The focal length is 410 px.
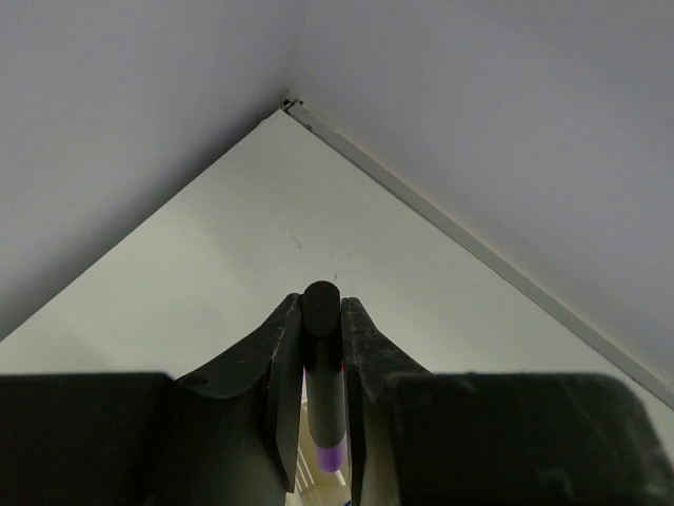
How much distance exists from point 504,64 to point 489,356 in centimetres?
29.7

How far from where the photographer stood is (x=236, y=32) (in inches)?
14.64

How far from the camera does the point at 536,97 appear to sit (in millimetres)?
384

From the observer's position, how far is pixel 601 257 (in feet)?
1.53

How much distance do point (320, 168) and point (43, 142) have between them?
0.923ft

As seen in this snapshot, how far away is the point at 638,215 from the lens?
16.07 inches

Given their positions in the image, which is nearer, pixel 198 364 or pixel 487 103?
pixel 198 364

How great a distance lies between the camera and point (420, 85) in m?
0.44

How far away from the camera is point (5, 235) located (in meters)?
0.30

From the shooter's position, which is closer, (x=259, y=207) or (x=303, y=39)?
(x=259, y=207)

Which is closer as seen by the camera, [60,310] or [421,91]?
[60,310]

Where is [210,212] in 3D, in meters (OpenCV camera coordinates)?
(-0.134, -0.048, 0.425)

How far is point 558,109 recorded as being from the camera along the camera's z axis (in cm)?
38.0

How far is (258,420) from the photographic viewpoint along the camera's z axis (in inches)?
2.47

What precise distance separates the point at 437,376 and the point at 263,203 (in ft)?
1.41

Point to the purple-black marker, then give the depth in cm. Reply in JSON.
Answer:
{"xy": [323, 363], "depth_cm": 12.4}

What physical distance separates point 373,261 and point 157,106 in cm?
25.9

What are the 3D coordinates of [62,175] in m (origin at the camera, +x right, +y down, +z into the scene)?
(-0.210, -0.063, 0.308)
